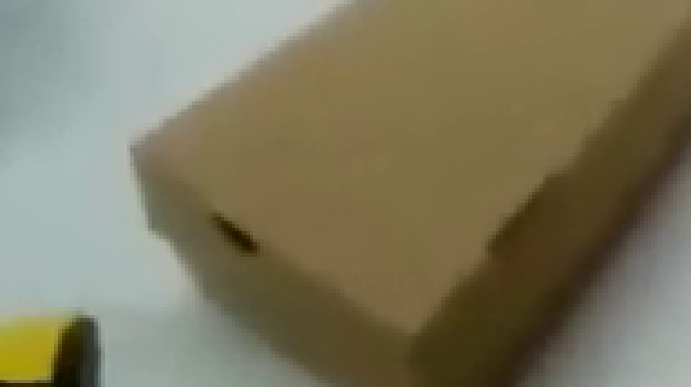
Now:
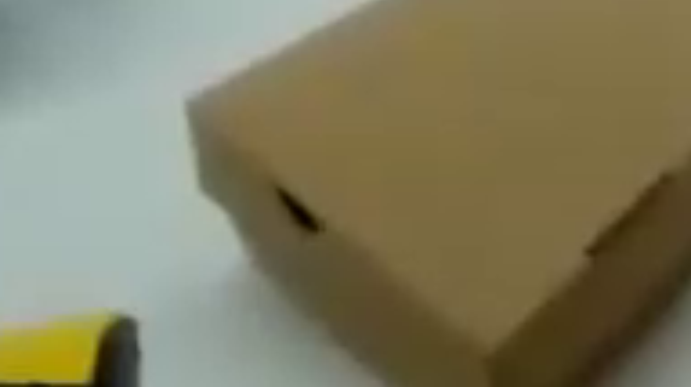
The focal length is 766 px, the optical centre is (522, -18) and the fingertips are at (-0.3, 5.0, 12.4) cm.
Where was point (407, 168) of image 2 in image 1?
[328, 189]
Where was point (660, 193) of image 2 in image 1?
[548, 194]
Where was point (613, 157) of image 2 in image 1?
[506, 164]
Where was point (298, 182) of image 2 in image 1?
[234, 209]
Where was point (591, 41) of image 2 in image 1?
[484, 62]
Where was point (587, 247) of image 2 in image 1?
[488, 246]
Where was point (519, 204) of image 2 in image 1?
[427, 213]
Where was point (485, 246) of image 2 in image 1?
[402, 252]
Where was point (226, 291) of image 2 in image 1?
[176, 318]
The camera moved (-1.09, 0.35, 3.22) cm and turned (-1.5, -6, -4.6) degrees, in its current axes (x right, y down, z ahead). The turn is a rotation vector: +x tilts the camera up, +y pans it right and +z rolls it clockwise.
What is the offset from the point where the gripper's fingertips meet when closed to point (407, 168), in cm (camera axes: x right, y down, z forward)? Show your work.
Match in image 1: (328, 189)
Lens distortion: too large to triangulate
Depth: about 23.0 cm
Right of the camera: about -3.6 cm
Down from the camera: about 5.7 cm
Offset = (right, down, depth) - fingertips = (-3.6, 5.7, 23.0) - (-0.3, 5.0, 12.4) = (-3.3, 0.7, 10.6) cm
If I closed now, would that point be between the fingertips? no
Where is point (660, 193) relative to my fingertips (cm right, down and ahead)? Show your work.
Match in image 1: (548, 194)
Lens distortion: too large to triangulate
Depth: about 22.1 cm
Right of the camera: about 4.1 cm
Down from the camera: about 6.3 cm
Offset = (right, down, depth) - fingertips = (4.1, 6.3, 22.1) - (-0.3, 5.0, 12.4) = (4.4, 1.3, 9.7) cm
If I closed now, would that point be between the fingertips? no
